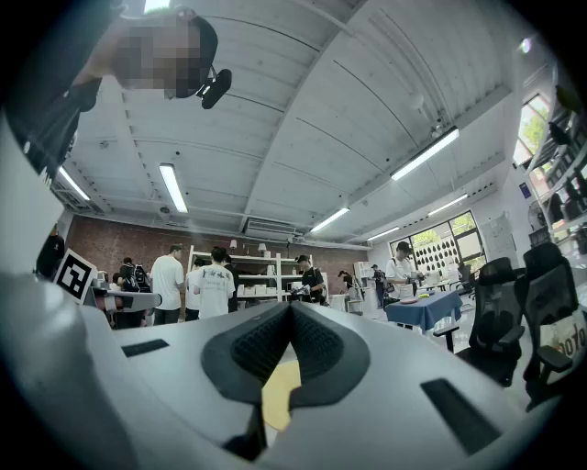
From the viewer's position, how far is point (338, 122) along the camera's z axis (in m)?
1.416

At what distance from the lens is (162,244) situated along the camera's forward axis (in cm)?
292.4

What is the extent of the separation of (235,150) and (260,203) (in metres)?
1.456

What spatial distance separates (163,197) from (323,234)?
16.305ft

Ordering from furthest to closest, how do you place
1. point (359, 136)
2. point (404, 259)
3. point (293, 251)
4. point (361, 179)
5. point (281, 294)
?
point (293, 251) → point (281, 294) → point (361, 179) → point (404, 259) → point (359, 136)

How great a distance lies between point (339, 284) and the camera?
5081 mm

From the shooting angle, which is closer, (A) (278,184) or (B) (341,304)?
(A) (278,184)

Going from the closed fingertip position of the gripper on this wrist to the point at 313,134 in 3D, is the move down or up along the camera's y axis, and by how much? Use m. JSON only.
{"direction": "up", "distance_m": 1.351}

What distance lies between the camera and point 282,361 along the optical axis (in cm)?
179.9

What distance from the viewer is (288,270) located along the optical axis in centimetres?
429.5

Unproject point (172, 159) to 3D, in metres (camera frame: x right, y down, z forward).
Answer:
(-1.881, -1.174, 1.640)

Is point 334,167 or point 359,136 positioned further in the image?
point 334,167

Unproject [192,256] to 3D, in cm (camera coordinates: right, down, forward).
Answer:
(-221.5, 51.2, 268.4)

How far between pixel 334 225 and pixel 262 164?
10.512 ft

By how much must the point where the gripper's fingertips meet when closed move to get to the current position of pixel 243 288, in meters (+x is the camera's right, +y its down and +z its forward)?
(-1.079, 1.185, 2.803)

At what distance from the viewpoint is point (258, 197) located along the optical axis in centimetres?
288.6

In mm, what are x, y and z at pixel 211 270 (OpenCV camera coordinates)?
(-1044, 478, 1628)

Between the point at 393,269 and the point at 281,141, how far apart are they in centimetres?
249.0

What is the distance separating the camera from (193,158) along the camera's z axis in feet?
5.672

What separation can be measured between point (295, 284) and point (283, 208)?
1952mm

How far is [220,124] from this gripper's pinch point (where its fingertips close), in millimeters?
2046

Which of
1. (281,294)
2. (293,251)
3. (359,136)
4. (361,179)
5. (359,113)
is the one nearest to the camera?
(359,113)

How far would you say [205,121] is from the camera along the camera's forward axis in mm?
1254

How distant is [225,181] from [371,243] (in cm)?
623.4

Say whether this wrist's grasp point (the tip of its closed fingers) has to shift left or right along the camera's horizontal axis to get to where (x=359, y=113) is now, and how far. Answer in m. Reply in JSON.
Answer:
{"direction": "right", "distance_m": 0.829}

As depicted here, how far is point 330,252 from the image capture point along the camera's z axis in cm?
541.5

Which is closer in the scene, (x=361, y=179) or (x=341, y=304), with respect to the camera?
(x=361, y=179)
